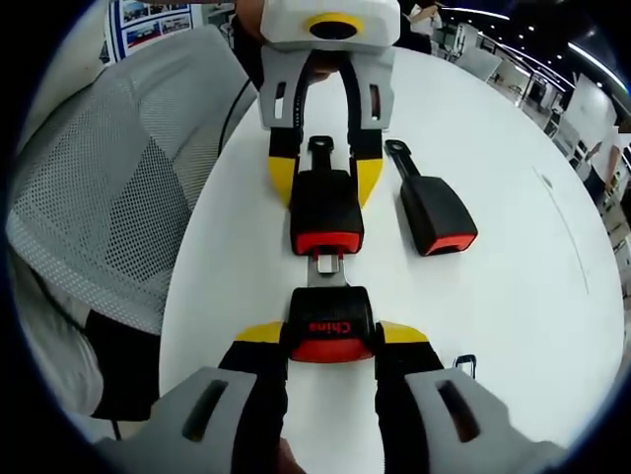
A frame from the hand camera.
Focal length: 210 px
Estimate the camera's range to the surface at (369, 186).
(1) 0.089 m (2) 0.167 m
2

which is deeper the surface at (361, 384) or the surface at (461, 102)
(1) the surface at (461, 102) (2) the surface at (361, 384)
1

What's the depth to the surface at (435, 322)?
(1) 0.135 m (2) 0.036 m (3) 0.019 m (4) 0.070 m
1

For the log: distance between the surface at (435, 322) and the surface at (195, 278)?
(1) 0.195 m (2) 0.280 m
1

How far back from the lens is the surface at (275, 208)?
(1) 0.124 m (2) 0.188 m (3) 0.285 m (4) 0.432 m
2

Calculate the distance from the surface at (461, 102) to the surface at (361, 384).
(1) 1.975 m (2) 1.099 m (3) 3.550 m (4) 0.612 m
4

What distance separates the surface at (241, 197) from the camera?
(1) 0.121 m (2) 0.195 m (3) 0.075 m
2

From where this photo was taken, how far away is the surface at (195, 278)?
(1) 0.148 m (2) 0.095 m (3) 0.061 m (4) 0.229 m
1

